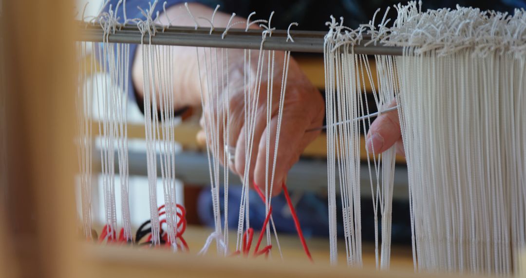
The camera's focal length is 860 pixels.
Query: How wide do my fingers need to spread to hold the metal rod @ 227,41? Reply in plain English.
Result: Edge to edge, the metal rod @ 227,41 spans 1.6 centimetres.
